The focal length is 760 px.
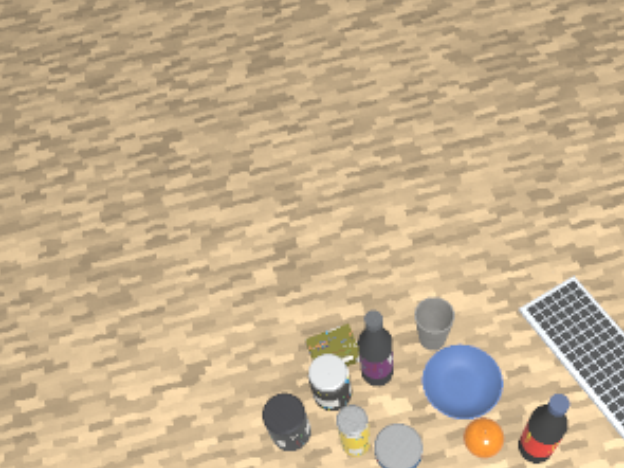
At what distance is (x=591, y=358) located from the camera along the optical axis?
1.366 metres

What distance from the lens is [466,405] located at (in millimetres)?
1357

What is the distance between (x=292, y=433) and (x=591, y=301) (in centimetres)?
62.0

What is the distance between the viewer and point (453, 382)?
1383 millimetres

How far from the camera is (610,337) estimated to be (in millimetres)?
1384

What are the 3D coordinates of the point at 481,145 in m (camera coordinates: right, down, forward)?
(0.369, -0.188, 1.666)

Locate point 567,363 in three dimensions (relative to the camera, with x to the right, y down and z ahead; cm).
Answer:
(46.9, 23.9, 136.9)

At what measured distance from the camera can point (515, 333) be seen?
4.677ft

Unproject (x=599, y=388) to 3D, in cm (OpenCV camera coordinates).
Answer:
(51.5, 27.9, 133.5)

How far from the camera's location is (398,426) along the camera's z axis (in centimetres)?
131.8

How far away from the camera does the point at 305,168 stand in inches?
66.21

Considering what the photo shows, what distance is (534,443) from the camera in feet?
3.990

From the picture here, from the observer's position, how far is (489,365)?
4.505ft
